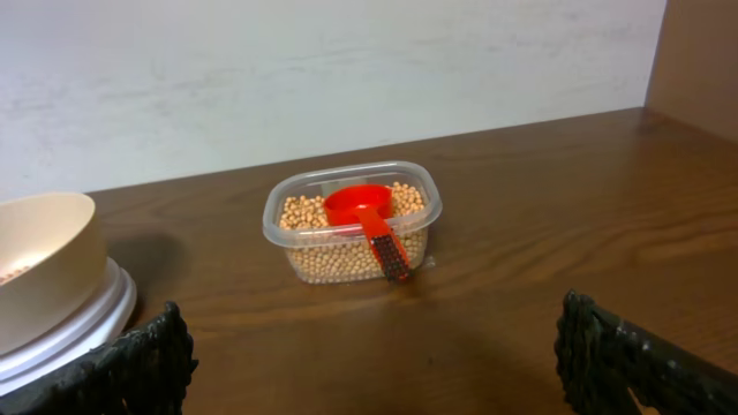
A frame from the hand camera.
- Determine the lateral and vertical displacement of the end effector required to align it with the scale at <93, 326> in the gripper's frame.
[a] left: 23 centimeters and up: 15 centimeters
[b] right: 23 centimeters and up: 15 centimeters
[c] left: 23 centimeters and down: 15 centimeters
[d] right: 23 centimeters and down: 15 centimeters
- [c]
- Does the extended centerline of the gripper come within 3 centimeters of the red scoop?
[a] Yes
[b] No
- [b]
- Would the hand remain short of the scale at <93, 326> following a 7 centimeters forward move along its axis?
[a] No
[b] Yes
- [b]
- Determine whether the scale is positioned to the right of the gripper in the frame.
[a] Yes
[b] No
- [b]
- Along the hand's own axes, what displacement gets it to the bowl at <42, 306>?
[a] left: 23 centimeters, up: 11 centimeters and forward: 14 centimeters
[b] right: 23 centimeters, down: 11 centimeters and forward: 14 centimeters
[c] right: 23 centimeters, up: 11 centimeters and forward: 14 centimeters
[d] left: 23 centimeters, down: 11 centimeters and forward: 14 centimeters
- [d]
